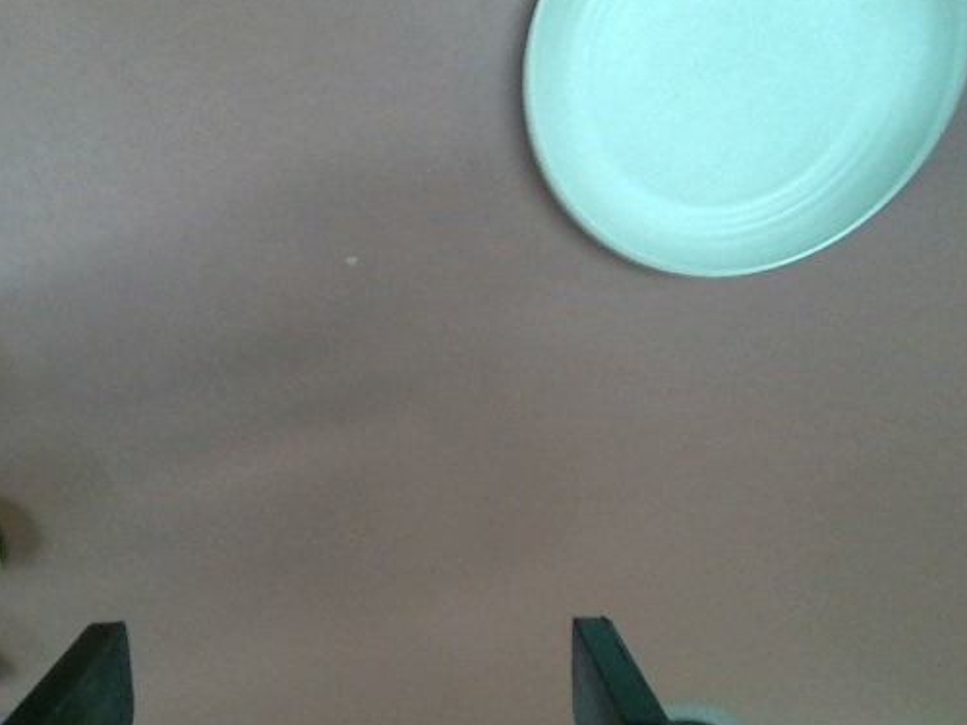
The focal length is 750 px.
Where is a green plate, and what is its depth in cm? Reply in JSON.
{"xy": [751, 58], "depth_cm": 41.0}
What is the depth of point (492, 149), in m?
0.44
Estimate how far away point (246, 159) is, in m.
0.46
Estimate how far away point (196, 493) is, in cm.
54.8
